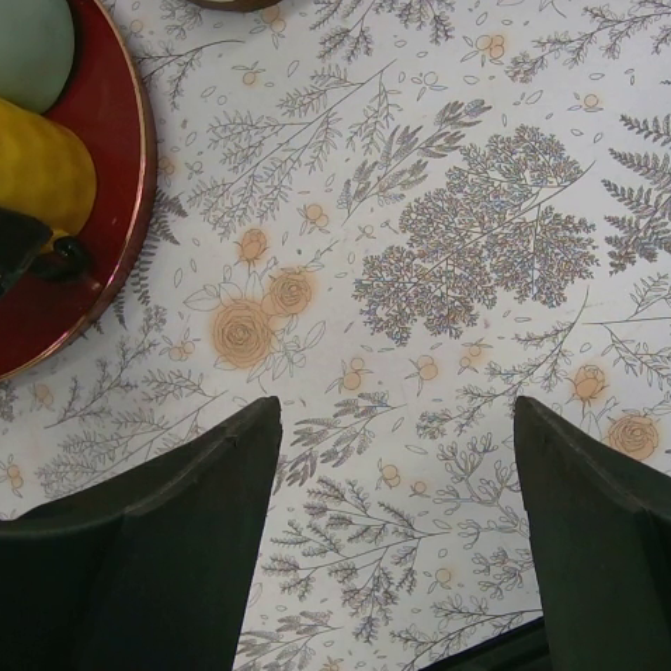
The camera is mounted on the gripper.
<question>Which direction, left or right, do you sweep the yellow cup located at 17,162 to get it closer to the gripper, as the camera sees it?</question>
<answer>Right</answer>
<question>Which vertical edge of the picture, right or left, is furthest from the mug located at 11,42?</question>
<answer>Right</answer>
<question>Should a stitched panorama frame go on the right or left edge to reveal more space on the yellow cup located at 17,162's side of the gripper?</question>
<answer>Left</answer>
